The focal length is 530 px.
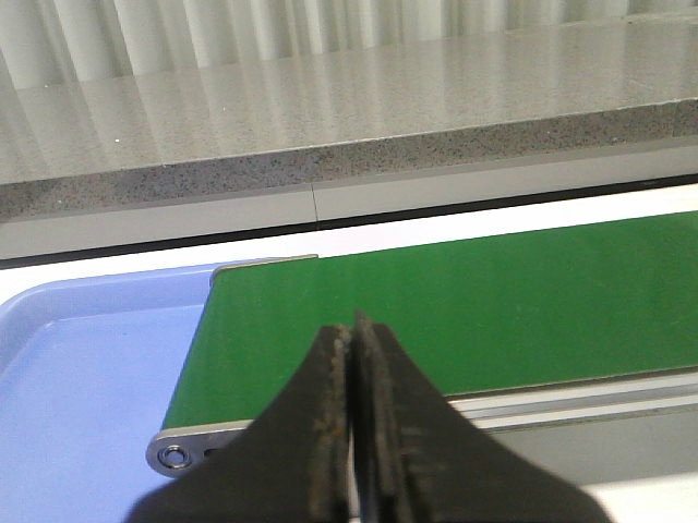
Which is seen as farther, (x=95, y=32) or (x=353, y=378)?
(x=95, y=32)

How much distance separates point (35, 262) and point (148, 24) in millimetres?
558

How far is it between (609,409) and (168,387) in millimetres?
284

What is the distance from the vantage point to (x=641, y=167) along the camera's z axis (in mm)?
575

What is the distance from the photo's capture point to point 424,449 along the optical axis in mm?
71

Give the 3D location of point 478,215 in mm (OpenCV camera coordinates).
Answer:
(136, -23, 567)

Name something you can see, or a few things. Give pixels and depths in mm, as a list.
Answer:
- pale blue tray (87, 382): 400 mm

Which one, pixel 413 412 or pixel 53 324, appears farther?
pixel 53 324

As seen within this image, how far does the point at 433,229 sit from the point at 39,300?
14.63 inches

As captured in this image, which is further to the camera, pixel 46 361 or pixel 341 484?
pixel 46 361

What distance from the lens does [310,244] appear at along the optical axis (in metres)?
0.558

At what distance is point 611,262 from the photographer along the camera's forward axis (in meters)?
0.339

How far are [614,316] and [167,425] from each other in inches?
9.38

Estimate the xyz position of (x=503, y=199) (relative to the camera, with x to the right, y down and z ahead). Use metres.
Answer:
(0.168, -0.041, 0.588)

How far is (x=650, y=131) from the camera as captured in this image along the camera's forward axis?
21.50 inches

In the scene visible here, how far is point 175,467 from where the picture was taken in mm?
260

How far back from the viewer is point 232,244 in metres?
0.581

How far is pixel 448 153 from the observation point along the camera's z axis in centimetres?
54.8
